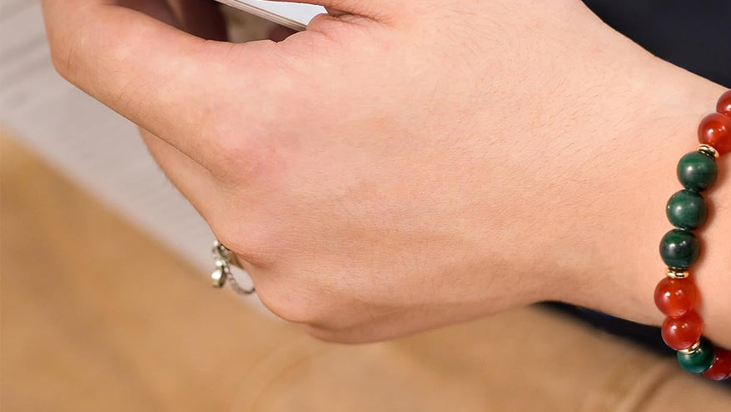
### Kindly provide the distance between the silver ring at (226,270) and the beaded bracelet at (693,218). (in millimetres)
around 102 mm

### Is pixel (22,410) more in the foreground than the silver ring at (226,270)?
no

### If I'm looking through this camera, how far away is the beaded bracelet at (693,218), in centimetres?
around 25.4 cm

